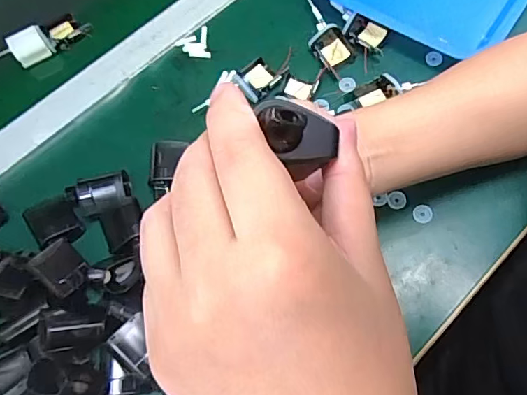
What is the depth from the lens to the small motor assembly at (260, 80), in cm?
48.2
